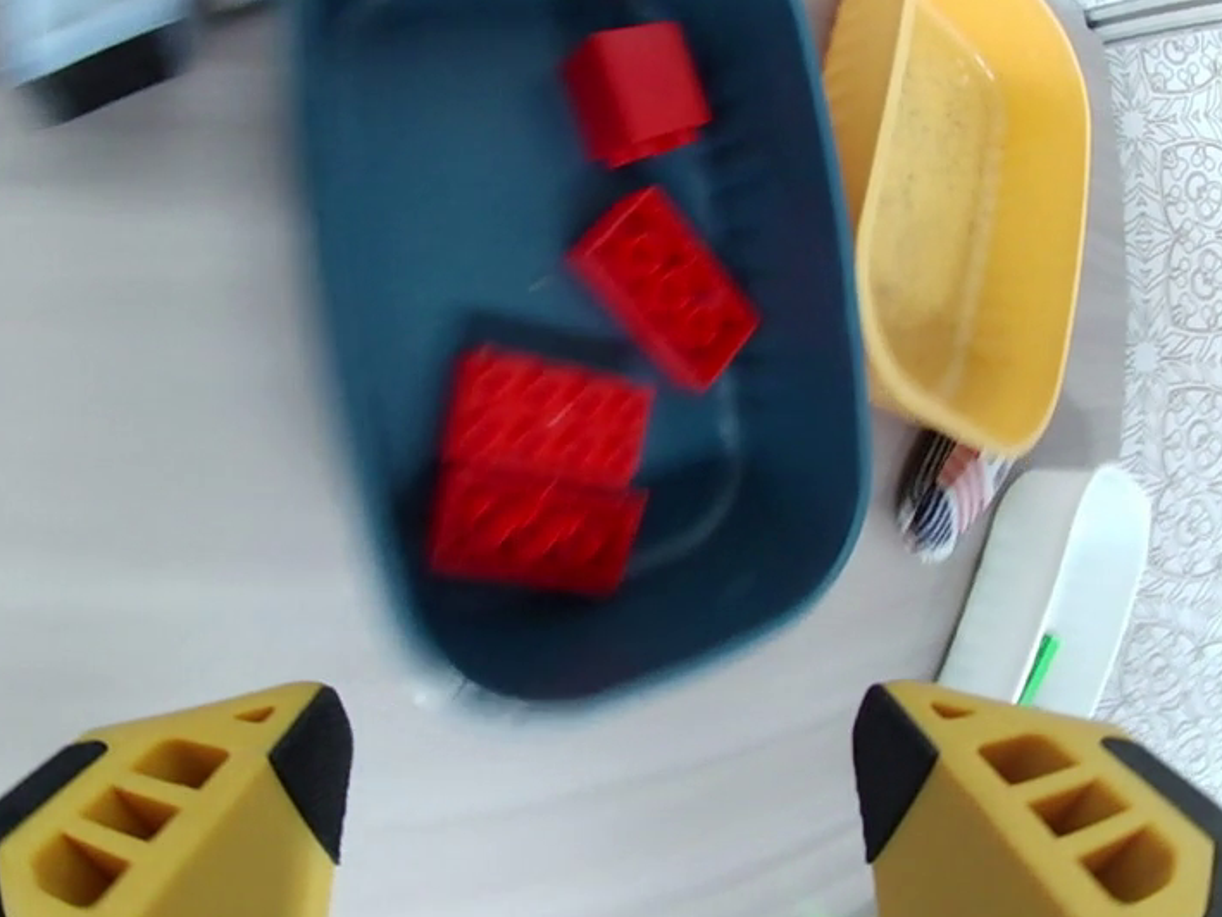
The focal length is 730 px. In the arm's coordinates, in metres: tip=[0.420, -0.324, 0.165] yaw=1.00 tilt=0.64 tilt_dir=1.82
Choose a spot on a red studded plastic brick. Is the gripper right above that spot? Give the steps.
Red studded plastic brick: pixel (640, 259)
Where the gripper would land: (369, 525)
Offset right in the picture ≈ 0.084 m
Offset up in the picture ≈ 0.087 m
Picture right, in the arm's axes = (cos(yaw), sin(yaw)) = (cos(1.00), sin(1.00)) = (0.540, 0.841)
Picture up, in the arm's axes = (-sin(yaw), cos(yaw)) = (-0.841, 0.540)
Move = offset right × picture right + offset up × picture up = 0.084 × (0.540, 0.841) + 0.087 × (-0.841, 0.540) = (-0.028, 0.118) m
Goal = tip + move = (0.420, -0.324) + (-0.028, 0.118) = (0.392, -0.206) m
Distance to move = √((-0.028)² + 0.118²) = 0.121 m
Lined up (within 0.02 m)? 0.121 ≥ 0.02, so no
